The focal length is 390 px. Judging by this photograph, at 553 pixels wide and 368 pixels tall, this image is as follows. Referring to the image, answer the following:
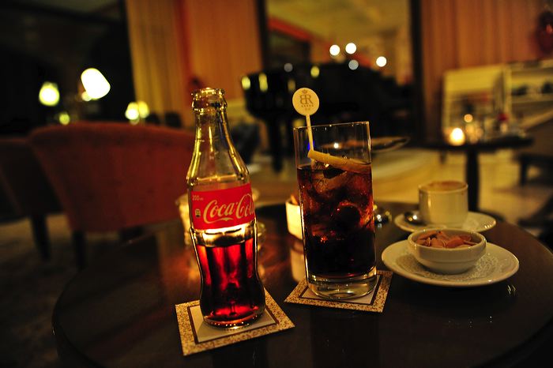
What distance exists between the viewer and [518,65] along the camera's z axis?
5.46m

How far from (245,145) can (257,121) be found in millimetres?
2651

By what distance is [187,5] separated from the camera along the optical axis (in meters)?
8.00

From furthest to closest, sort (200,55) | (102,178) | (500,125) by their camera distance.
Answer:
(200,55)
(500,125)
(102,178)

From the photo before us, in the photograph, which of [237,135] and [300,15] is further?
[300,15]

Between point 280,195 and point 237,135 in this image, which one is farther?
point 237,135

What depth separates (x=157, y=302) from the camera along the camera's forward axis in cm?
64

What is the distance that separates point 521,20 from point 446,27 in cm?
100

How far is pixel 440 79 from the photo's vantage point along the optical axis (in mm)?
6203

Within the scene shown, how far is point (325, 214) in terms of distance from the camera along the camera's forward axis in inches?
23.0

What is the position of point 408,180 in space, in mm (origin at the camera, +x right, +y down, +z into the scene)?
(1365, -37, 4027)

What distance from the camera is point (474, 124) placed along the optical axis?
2.87 m

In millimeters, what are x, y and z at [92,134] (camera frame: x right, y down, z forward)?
(-899, -241, 1903)

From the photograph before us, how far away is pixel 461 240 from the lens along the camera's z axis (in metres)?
0.61

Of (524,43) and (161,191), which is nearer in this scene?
(161,191)

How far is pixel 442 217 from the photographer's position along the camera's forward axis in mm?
860

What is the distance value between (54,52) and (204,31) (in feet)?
9.48

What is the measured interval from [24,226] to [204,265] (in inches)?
160

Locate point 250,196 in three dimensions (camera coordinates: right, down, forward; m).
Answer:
(-0.04, 0.02, 0.56)

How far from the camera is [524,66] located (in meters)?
5.44

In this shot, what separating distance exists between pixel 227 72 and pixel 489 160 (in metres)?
4.98

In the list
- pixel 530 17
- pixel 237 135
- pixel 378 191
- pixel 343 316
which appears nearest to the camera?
pixel 343 316

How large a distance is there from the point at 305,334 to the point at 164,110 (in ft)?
26.7
